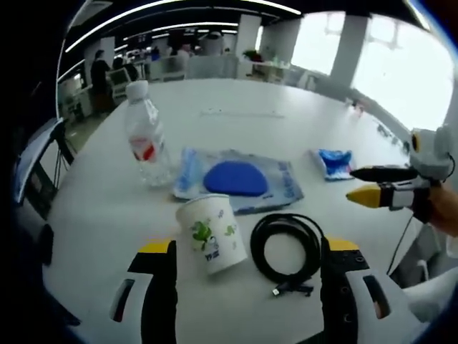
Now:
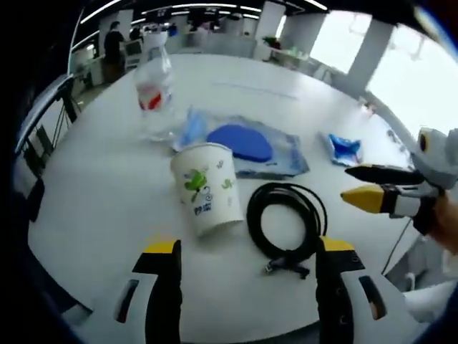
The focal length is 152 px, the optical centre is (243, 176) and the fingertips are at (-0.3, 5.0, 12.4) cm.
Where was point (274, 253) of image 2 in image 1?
[279, 279]
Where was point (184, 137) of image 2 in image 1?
[182, 181]
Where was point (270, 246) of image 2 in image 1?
[275, 273]
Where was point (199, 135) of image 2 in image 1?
[196, 178]
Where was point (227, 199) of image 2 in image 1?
[232, 244]
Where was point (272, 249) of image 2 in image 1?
[277, 275]
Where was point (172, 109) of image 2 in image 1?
[166, 154]
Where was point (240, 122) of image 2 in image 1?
[233, 157]
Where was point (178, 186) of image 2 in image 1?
[185, 234]
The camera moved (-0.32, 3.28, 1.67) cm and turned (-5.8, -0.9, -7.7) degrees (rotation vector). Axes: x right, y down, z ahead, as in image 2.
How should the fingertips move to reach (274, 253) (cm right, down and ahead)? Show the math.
Same point in image 1: (279, 279)
Lens distortion: too large to triangulate
Estimated depth ≈ 15.5 cm
Right of the camera ≈ 3.5 cm
Down from the camera ≈ 8.8 cm
From the fingertips = (right, down, depth) − fingertips = (3.5, 8.8, 15.5) − (-0.3, 5.0, 12.4) = (3.8, 3.8, 3.1) cm
Between the fingers? no
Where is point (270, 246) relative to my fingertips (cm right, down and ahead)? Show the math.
Same point in image 1: (275, 273)
Lens distortion: too large to triangulate
Estimated depth ≈ 15.9 cm
Right of the camera ≈ 3.1 cm
Down from the camera ≈ 8.1 cm
From the fingertips = (right, down, depth) − fingertips = (3.1, 8.1, 15.9) − (-0.3, 5.0, 12.4) = (3.4, 3.1, 3.5) cm
Between the fingers? no
